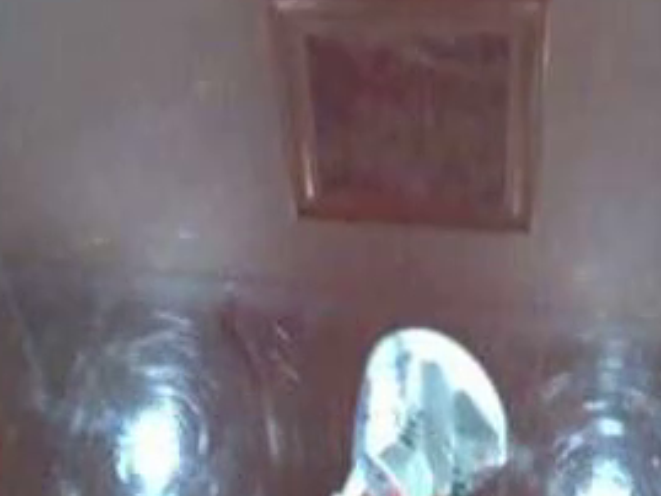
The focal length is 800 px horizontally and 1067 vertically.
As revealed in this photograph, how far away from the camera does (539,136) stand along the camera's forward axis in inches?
17.94

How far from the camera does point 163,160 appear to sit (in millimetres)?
479

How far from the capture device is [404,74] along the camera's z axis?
50.1cm

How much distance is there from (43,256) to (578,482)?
0.292 meters

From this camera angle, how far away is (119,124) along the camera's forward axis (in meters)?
0.504

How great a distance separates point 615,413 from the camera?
34.6 centimetres

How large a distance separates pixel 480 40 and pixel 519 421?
22.9cm

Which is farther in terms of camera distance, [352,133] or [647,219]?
[352,133]

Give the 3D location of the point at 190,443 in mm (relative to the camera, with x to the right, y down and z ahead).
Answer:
(-63, 66, 361)

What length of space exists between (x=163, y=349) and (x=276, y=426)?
70 millimetres

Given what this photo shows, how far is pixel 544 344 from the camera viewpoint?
371mm

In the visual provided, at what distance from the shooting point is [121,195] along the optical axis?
465mm

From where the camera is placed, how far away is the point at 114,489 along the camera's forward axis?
13.83 inches

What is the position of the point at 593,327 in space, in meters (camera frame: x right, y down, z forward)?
(0.125, 0.028, 0.373)

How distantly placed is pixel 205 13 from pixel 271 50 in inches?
2.51

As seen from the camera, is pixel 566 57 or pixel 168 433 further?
pixel 566 57

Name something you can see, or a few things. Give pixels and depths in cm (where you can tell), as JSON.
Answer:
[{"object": "can", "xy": [406, 462]}, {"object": "square inlaid panel", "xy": [411, 89], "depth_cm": 49.2}]
